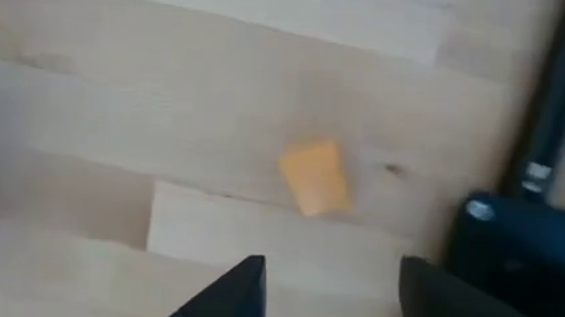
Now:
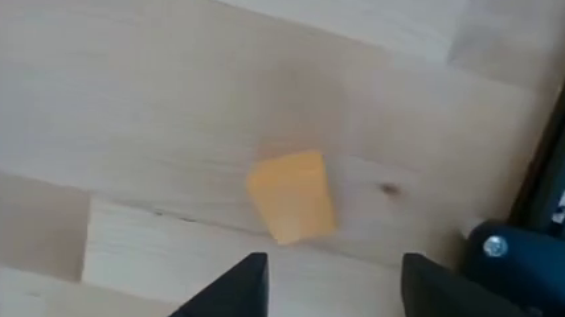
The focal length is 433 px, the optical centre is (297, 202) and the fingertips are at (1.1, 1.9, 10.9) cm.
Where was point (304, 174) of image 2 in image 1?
[322, 158]
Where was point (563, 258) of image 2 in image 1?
[542, 221]
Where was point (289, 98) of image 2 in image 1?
[310, 98]
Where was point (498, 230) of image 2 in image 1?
[485, 199]
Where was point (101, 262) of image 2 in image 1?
[163, 233]
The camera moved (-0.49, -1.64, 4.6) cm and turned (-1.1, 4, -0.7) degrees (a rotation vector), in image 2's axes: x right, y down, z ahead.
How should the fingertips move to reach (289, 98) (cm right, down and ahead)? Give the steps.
Same point in image 1: (310, 98)
Lens distortion: small
With the camera's turn undone = (310, 98) rotated by (1.1, -4, 0.7) degrees = (281, 89)
Disparity in y = 89 - 98 = -9 px, too small to triangulate
Depth by eye ≈ 18.3 cm
Right of the camera = (x - centre x) · depth / focal length = (289 - 297) · 18.3 / 433 = -0.3 cm
Down from the camera = (y - centre y) · depth / focal length = (98 - 202) · 18.3 / 433 = -4.4 cm
Offset = (right, down, depth) - fingertips = (-0.3, -4.4, 18.3) - (1.1, 1.9, 10.9) = (-1.4, -6.3, 7.4) cm
Between the fingers? no
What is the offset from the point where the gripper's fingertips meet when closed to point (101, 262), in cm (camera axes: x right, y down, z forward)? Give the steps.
Same point in image 1: (163, 233)
Lens distortion: small
With the camera's turn undone = (163, 233) rotated by (1.1, -4, 0.7) degrees = (129, 223)
Disparity in y = 223 - 262 = -39 px
Pixels from centre = 223 - 202 = 21 px
Depth = (focal length · move down - pixels from centre · move ahead) / disparity = (433 · (-1.64) - 21 · 4.6) / (-39) = (-710.12 - 96.6) / (-39) = -806.72 / (-39) = 20.7 cm
Right of the camera = (x - centre x) · depth / focal length = (101 - 297) · 20.7 / 433 = -9.4 cm
Down from the camera = (y - centre y) · depth / focal length = (262 - 202) · 20.7 / 433 = 2.9 cm
Offset = (right, down, depth) - fingertips = (-9.4, 2.9, 20.7) - (1.1, 1.9, 10.9) = (-10.5, 1.0, 9.8) cm
Between the fingers? no
